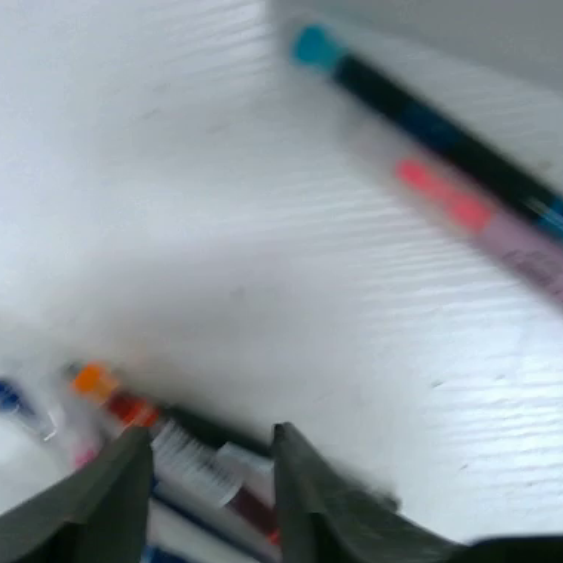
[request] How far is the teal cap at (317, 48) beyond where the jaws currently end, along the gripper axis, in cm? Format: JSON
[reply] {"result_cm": 6.9}
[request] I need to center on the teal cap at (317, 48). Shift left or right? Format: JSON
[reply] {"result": "right"}
